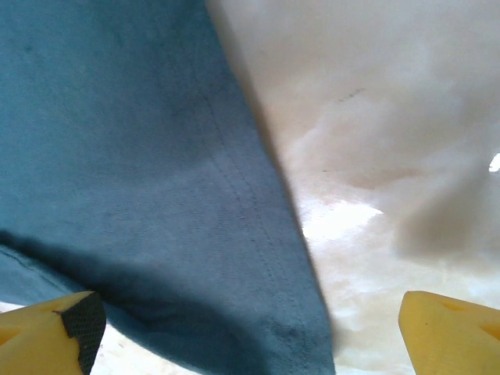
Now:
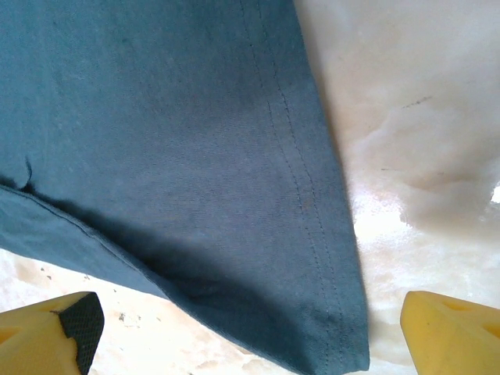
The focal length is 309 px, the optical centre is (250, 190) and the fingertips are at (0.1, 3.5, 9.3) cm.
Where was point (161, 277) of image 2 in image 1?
[112, 304]
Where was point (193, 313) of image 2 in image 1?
[144, 343]
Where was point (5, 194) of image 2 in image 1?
out of view
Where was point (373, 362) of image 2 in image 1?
[343, 370]
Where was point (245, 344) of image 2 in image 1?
[204, 371]
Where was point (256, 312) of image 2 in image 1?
[216, 331]
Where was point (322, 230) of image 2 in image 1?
[269, 242]
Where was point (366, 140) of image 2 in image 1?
[303, 140]
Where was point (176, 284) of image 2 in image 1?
[129, 311]
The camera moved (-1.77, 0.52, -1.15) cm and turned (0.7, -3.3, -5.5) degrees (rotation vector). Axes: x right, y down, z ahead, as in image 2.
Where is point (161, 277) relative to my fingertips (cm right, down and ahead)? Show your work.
Same point in image 1: (112, 304)
Lens distortion: small
Without the rotation = (112, 304) rotated by (-0.7, 3.3, 5.5) degrees = (122, 293)
Disparity in x = 122 - 161 = -39 px
Pixels from centre = 122 - 250 = -128 px
Depth = (focal length × move right - pixels from centre × move ahead) / disparity = (309 × (-1.77) - (-128) × (-1.15)) / (-39) = (-546.93 - 147.2) / (-39) = -694.13 / (-39) = 17.8 cm
Right of the camera = (x - centre x) × depth / focal length = (161 - 250) × 17.8 / 309 = -5.1 cm
Down from the camera = (y - centre y) × depth / focal length = (277 - 190) × 17.8 / 309 = 5.0 cm
From the fingertips = (right, down, depth) - fingertips = (-5.1, 5.0, 17.8) - (0.1, 3.5, 9.3) = (-5.2, 1.5, 8.5) cm
Between the fingers? no
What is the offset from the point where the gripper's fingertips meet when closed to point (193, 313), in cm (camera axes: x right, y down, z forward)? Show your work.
Same point in image 1: (144, 343)
Lens distortion: small
Without the rotation = (144, 343) rotated by (-0.7, 3.3, 5.5) degrees = (149, 335)
Disparity in x = 149 - 193 = -44 px
Pixels from centre = 149 - 250 = -101 px
Depth = (focal length × move right - pixels from centre × move ahead) / disparity = (309 × (-1.77) - (-101) × (-1.15)) / (-44) = (-546.93 - 116.15) / (-44) = -663.08 / (-44) = 15.1 cm
Right of the camera = (x - centre x) × depth / focal length = (193 - 250) × 15.1 / 309 = -2.8 cm
Down from the camera = (y - centre y) × depth / focal length = (313 - 190) × 15.1 / 309 = 6.0 cm
From the fingertips = (right, down, depth) - fingertips = (-2.8, 6.0, 15.1) - (0.1, 3.5, 9.3) = (-2.9, 2.5, 5.8) cm
Between the fingers? no
